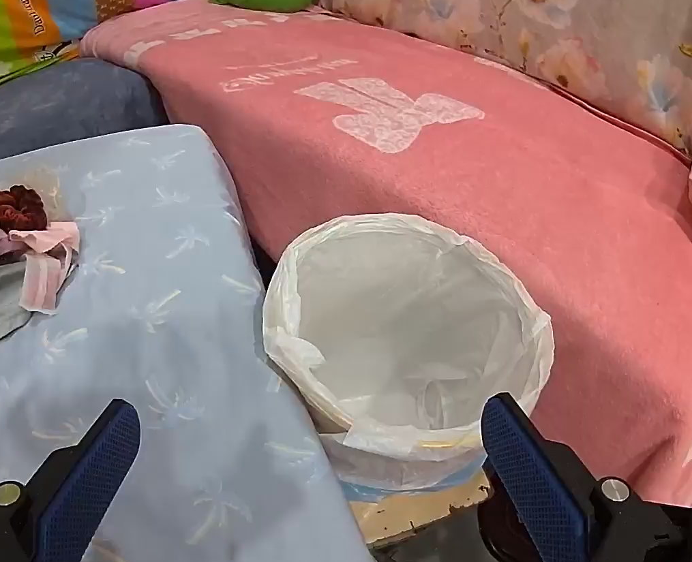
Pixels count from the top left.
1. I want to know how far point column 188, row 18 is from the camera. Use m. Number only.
0.937
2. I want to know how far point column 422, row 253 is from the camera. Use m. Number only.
0.450
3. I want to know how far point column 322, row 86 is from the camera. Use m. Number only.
0.627
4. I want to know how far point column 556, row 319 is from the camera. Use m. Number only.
0.376
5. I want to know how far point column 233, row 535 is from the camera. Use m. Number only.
0.220
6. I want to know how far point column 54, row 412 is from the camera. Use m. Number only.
0.251
